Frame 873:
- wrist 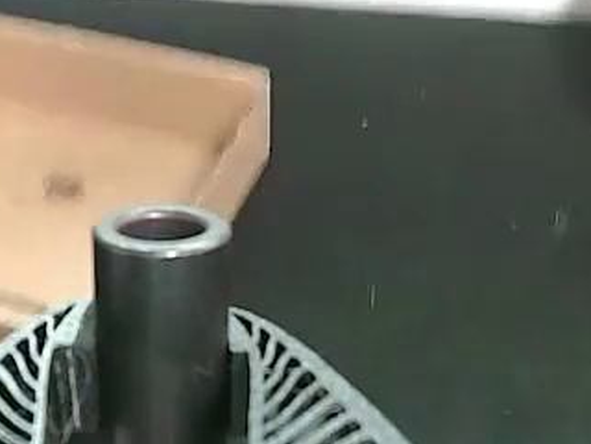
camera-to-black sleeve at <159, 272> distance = 111 mm
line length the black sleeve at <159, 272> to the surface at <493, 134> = 315 mm
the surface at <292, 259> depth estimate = 338 mm
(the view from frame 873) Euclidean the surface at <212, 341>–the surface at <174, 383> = 8 mm
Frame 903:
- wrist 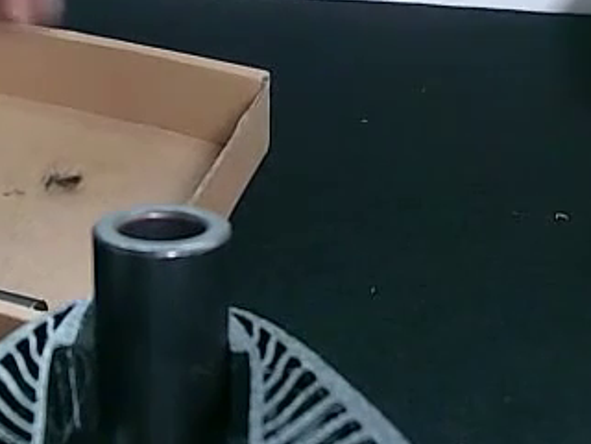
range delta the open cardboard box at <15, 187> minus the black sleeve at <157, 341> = 250 mm
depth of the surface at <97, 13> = 475 mm
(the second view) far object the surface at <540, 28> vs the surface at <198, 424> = the surface at <540, 28>
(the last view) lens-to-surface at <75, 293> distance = 319 mm
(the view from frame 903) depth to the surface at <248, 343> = 123 mm
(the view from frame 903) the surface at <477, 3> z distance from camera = 482 mm
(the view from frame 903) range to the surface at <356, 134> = 397 mm
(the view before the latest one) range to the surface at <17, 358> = 111 mm
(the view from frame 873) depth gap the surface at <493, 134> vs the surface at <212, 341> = 283 mm
